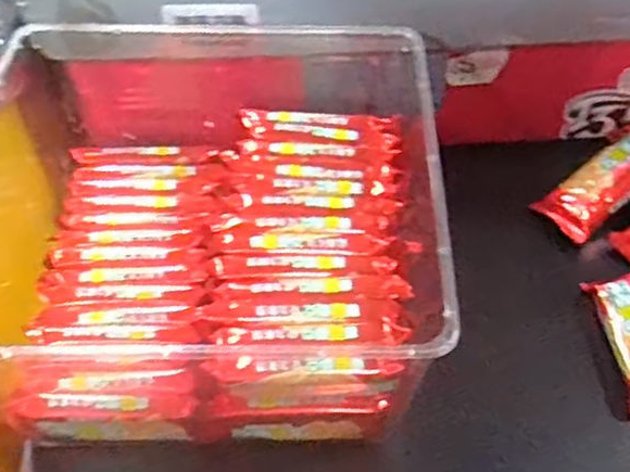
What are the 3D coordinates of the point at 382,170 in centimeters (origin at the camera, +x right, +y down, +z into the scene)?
(4.8, -4.3, 48.9)

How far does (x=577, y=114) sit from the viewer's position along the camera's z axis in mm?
659

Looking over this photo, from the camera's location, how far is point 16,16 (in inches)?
22.49

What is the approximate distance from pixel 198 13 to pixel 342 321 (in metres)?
0.294

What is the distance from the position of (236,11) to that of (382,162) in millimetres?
175

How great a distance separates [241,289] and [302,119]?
164 millimetres

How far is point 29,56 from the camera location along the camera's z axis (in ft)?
1.874

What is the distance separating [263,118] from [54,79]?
0.174 metres

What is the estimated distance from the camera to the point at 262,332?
0.395m

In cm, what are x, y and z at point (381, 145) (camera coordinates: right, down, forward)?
(4.9, -6.3, 51.1)

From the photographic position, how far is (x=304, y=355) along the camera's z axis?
37.9 centimetres

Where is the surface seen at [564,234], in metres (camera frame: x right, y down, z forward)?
(0.212, 0.000, 0.584)

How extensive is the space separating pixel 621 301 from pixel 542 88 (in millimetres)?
222

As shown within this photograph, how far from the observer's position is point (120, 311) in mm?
481

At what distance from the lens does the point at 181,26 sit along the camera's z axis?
1.846ft

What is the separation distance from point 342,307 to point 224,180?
0.475 ft

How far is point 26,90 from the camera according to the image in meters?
0.581

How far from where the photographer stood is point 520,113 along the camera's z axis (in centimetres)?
66.7
